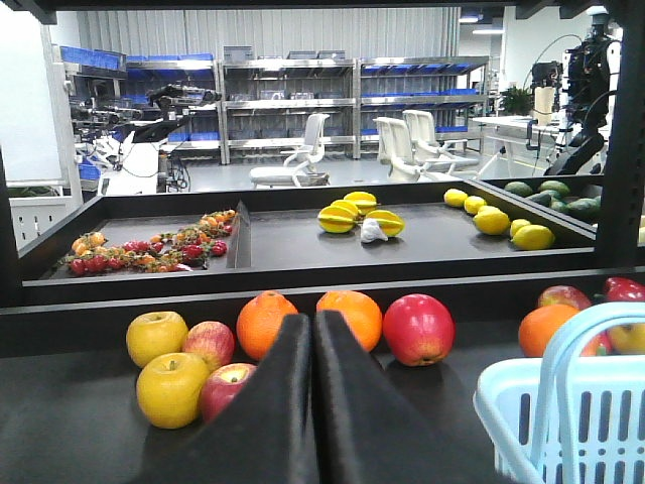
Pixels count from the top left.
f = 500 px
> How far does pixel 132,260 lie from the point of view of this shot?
About 108.1 centimetres
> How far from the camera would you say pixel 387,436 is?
About 6.7 centimetres
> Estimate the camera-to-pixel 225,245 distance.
About 117.7 centimetres
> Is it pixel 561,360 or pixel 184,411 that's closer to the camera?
Pixel 561,360
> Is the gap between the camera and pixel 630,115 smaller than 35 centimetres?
No
